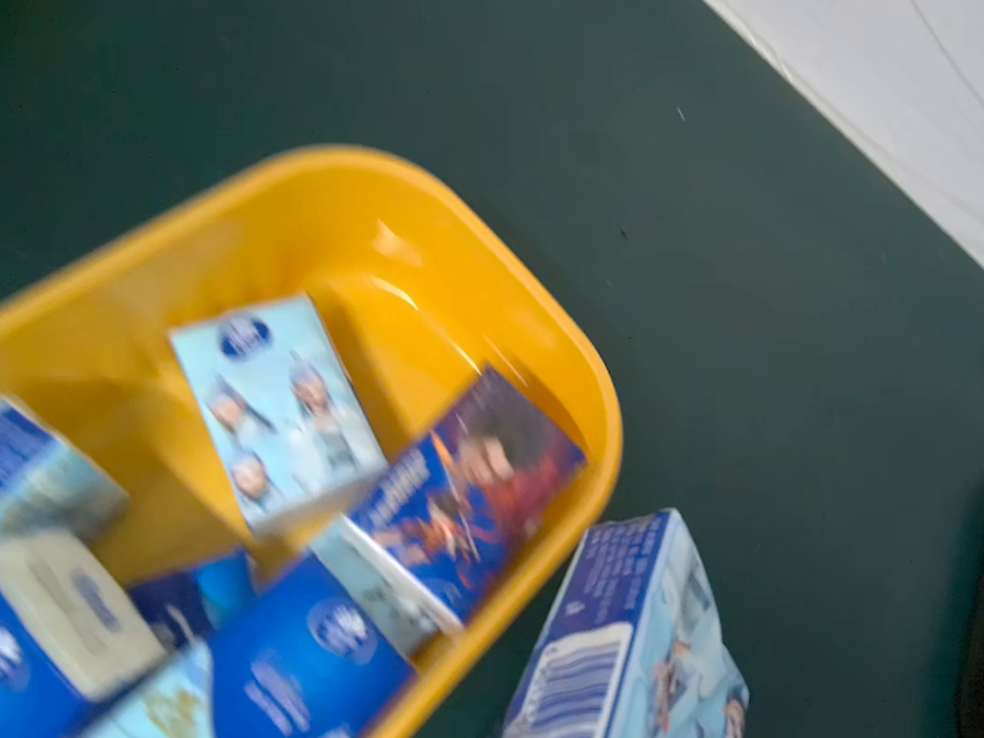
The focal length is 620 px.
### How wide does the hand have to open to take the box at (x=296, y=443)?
around 5.4 cm

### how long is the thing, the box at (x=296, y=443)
around 8.0 cm

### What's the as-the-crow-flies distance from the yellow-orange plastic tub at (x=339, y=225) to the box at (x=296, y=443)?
around 9.2 cm

